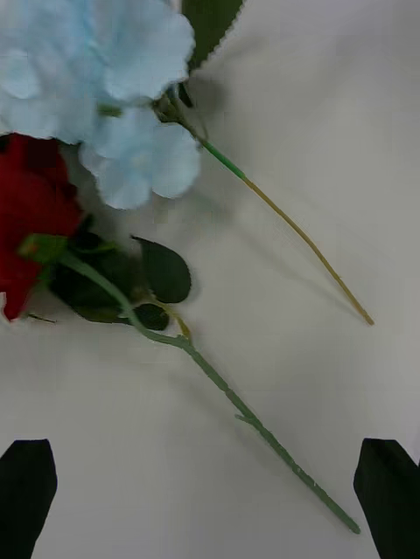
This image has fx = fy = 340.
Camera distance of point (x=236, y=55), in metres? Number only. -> 0.269
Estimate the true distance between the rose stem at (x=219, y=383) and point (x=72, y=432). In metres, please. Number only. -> 0.089
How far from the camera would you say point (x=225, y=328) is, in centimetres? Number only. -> 22.5
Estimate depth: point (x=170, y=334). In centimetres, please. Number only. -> 21.6
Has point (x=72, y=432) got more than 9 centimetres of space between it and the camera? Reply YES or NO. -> YES.
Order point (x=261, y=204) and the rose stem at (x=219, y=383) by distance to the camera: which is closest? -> rose stem at (x=219, y=383)
